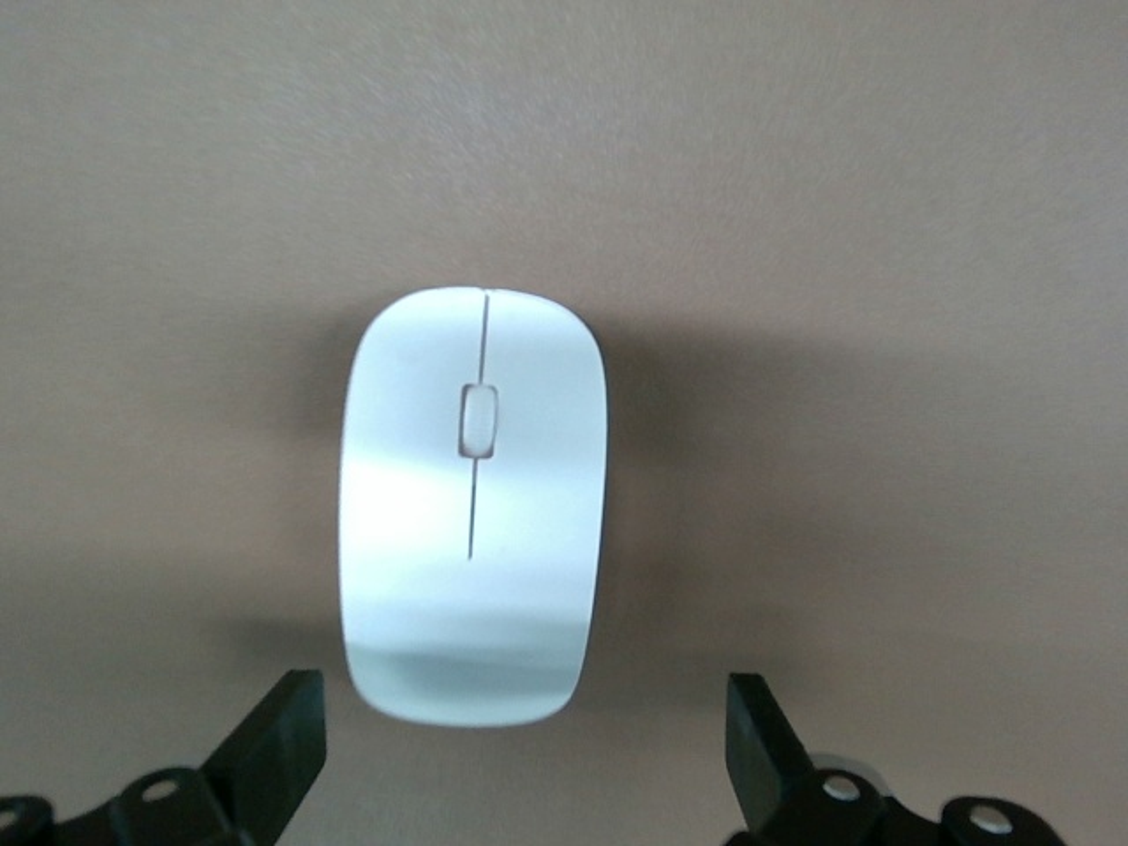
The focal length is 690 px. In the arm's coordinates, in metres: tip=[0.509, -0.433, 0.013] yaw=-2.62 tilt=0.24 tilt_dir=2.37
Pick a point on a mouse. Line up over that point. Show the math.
Mouse: pixel (473, 504)
Where the gripper would land: (526, 677)
Offset right in the picture ~ -0.010 m
Offset up in the picture ~ 0.049 m
Picture right, in the arm's axes = (cos(yaw), sin(yaw)) = (cos(-2.62), sin(-2.62)) = (-0.867, -0.498)
Picture up, in the arm's axes = (-sin(yaw), cos(yaw)) = (0.498, -0.867)
Move = offset right * picture right + offset up * picture up = -0.010 * (-0.867, -0.498) + 0.049 * (0.498, -0.867) = (0.033, -0.038) m
New position = tip + move = (0.509, -0.433) + (0.033, -0.038) = (0.542, -0.471) m
Length of the move = sqrt(0.033**2 + (-0.038)**2) = 0.050 m
Lined up before the move (within 0.02 m)? 0.050 >= 0.02, so no
